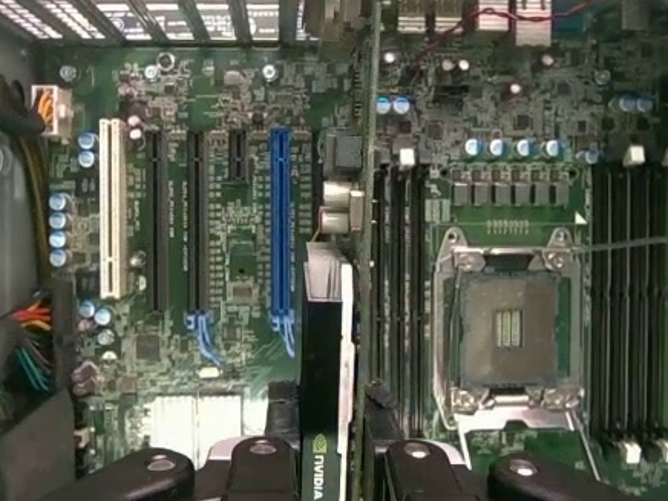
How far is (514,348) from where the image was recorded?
0.32m

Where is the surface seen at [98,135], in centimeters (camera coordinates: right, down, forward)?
(-11.6, -5.7, 29.0)

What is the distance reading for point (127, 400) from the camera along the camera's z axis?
302 mm

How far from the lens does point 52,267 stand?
293 millimetres

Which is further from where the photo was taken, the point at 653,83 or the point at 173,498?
the point at 653,83

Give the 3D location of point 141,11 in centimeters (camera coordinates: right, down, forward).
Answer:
(-8.0, -10.0, 24.2)

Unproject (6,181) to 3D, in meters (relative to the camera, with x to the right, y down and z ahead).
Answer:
(-0.148, -0.031, 0.263)

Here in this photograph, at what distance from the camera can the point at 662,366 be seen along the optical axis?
322 mm

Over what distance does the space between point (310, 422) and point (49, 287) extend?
0.20m

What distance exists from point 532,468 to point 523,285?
0.22 m

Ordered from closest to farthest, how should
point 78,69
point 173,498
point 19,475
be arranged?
1. point 173,498
2. point 19,475
3. point 78,69

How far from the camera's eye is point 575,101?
0.31 metres

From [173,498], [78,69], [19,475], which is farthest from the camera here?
[78,69]

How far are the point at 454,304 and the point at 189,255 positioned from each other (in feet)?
0.45

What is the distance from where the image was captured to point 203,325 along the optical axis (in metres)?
0.29

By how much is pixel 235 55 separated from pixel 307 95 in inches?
1.63

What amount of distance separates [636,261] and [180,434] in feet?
0.81

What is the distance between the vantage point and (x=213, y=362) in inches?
11.97

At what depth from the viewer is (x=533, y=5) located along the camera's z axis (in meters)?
0.28

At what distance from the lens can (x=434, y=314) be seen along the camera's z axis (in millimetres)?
313

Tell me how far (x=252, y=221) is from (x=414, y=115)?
0.10 meters

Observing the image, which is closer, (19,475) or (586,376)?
(19,475)

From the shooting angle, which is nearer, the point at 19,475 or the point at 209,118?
the point at 19,475
